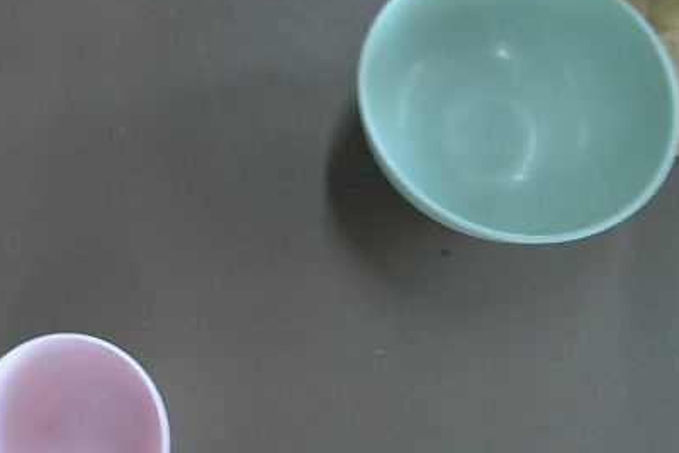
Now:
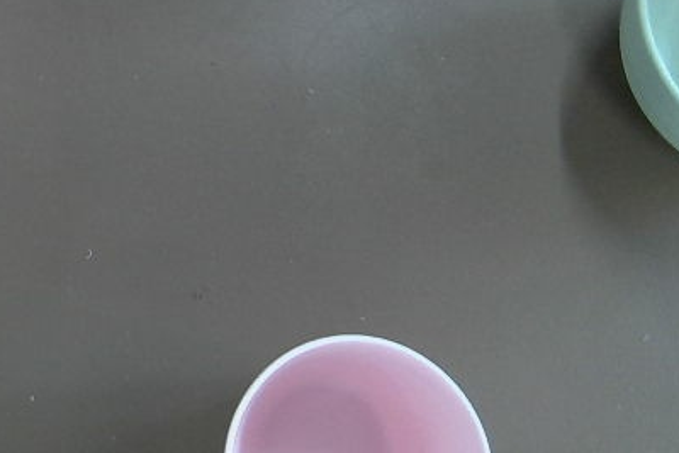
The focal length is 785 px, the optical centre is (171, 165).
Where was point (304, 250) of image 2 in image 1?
[103, 264]
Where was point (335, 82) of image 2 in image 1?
[144, 123]
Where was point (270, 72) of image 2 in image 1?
[91, 112]
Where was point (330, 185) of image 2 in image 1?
[130, 211]
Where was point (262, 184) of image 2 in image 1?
[74, 207]
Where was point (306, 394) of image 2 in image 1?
[88, 384]
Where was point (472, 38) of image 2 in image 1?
[263, 90]
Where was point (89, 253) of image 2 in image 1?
out of view
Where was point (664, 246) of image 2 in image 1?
[401, 274]
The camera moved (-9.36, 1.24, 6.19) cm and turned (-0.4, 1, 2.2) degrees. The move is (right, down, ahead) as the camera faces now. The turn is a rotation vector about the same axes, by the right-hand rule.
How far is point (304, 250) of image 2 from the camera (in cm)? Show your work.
Match in image 1: (103, 264)
Lens distortion: small
Corrected for the turn = (103, 264) rotated by (0.4, -1, -2.2) degrees = (93, 261)
Disparity in x = 93 - 304 = -211 px
Pixels from centre = 93 - 171 = -78 px
Depth = (focal length * move right - pixels from centre * move ahead) / disparity = (785 * (-9.36) - (-78) * 6.19) / (-211) = (-7347.6 - (-482.82)) / (-211) = -6864.78 / (-211) = 32.5 cm
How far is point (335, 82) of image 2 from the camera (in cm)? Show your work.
Match in image 1: (144, 123)
Lens distortion: small
Corrected for the turn = (144, 123) rotated by (0.4, -1, -2.2) degrees = (129, 119)
Disparity in x = 129 - 335 = -206 px
Pixels from centre = 129 - 171 = -42 px
Depth = (focal length * move right - pixels from centre * move ahead) / disparity = (785 * (-9.36) - (-42) * 6.19) / (-206) = (-7347.6 - (-259.98)) / (-206) = -7087.62 / (-206) = 34.4 cm
